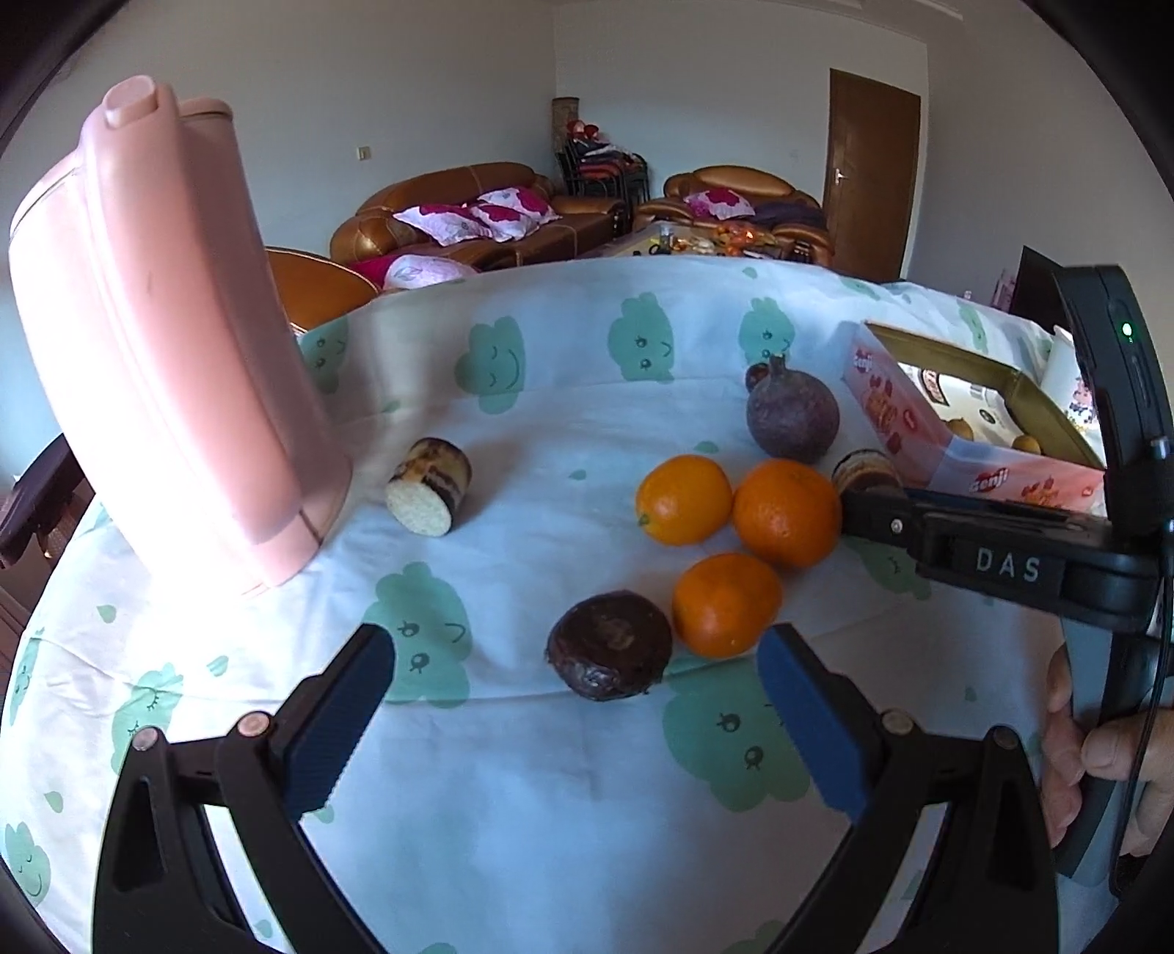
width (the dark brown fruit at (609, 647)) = 3.7 centimeters.
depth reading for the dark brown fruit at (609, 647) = 12.7 centimeters.
